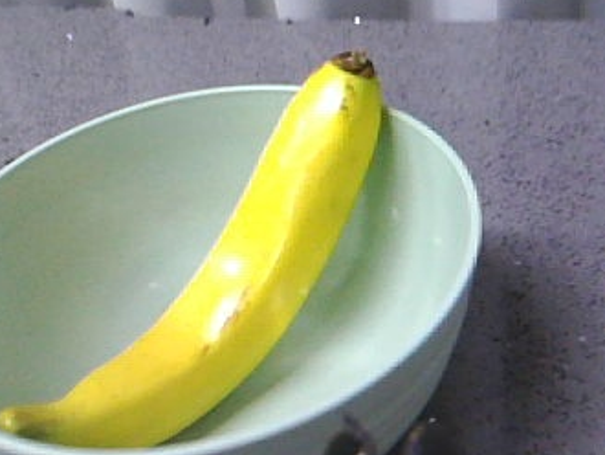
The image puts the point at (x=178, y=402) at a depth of 0.334m.
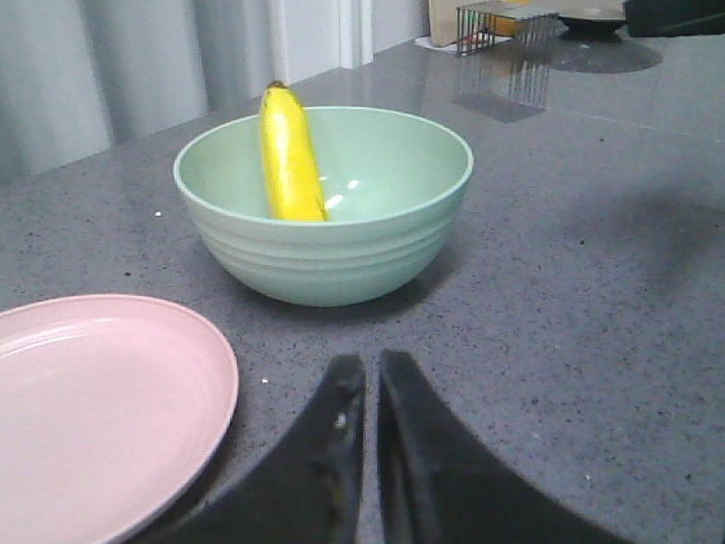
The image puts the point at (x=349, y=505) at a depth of 0.068m.
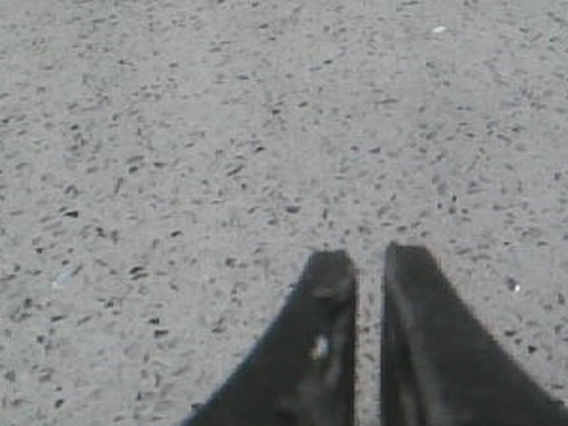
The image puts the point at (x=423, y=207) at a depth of 0.198m.
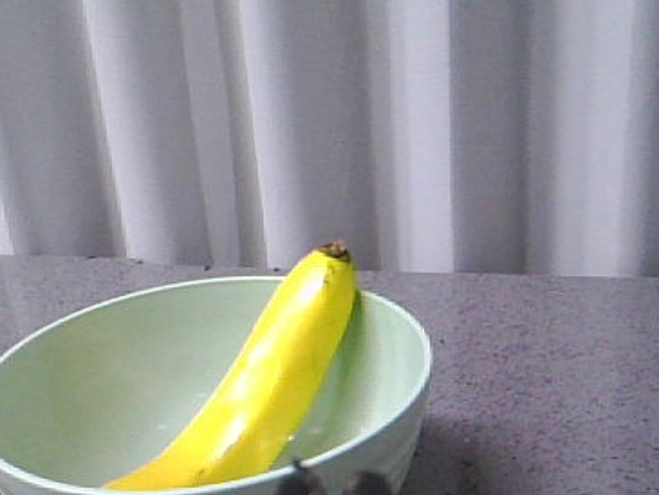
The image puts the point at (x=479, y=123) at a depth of 0.687m.
